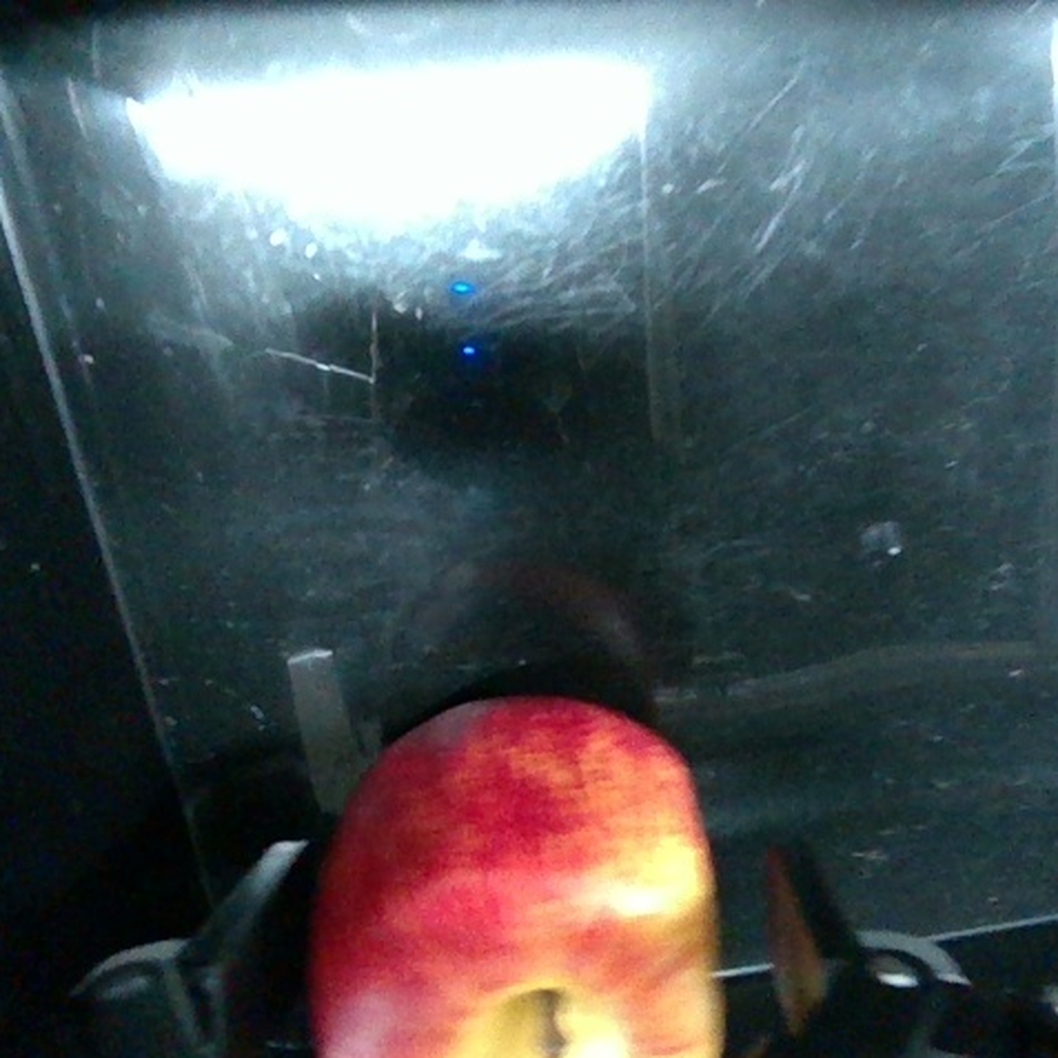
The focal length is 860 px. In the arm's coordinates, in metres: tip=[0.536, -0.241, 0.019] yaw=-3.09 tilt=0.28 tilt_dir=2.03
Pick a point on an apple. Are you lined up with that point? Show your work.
Apple: pixel (520, 890)
Going straight down, the gripper lands at: (542, 866)
Error right in the picture ≈ -0.004 m
Error up in the picture ≈ 0.019 m (measured parallel to the ground, though from here the point appears below the landing spot)
Picture right, in the arm's axes = (cos(yaw), sin(yaw)) = (cos(-3.09), sin(-3.09)) = (-0.999, -0.052)
Picture up, in the arm's axes = (-sin(yaw), cos(yaw)) = (0.052, -0.999)
Move = error right × picture right + error up × picture up = -0.004 × (-0.999, -0.052) + 0.019 × (0.052, -0.999) = (0.005, -0.019) m
Goal = tip + move = (0.536, -0.241) + (0.005, -0.019) = (0.541, -0.260) m
Length of the move = √(0.005² + (-0.019)²) = 0.01965 m
Lined up (within 0.02 m)? 0.01965 < 0.02, so yes
